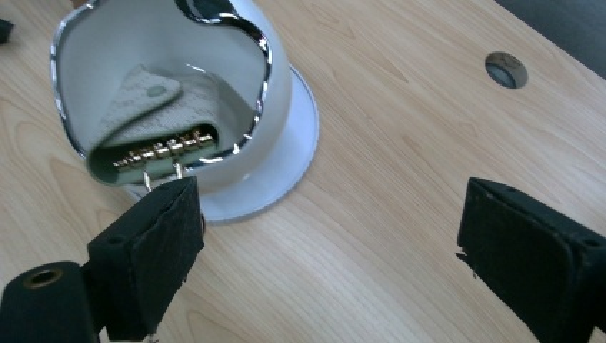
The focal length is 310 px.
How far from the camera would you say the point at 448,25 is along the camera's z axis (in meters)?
0.348

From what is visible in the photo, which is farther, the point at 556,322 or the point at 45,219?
the point at 45,219

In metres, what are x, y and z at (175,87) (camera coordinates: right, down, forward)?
(-0.071, -0.046, 0.173)

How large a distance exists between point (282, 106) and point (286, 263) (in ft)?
0.379

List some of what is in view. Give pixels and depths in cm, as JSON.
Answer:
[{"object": "grey pouch", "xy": [153, 119], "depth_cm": 15.5}]

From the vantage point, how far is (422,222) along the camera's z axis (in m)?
0.252

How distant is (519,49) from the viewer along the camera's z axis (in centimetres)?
34.9

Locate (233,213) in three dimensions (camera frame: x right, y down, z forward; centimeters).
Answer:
(-4.9, 3.0, 22.0)

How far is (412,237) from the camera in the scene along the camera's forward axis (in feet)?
0.806

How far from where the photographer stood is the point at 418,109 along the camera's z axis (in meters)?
0.295

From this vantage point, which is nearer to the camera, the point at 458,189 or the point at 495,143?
the point at 458,189

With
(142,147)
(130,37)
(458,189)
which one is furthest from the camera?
(458,189)

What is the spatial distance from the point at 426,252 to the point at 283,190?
12.2cm

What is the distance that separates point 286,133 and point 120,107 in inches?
5.02

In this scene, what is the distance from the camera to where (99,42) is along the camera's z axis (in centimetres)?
19.3

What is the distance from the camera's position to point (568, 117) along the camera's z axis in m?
0.319

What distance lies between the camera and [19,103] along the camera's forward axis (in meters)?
0.243

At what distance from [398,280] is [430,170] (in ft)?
0.329
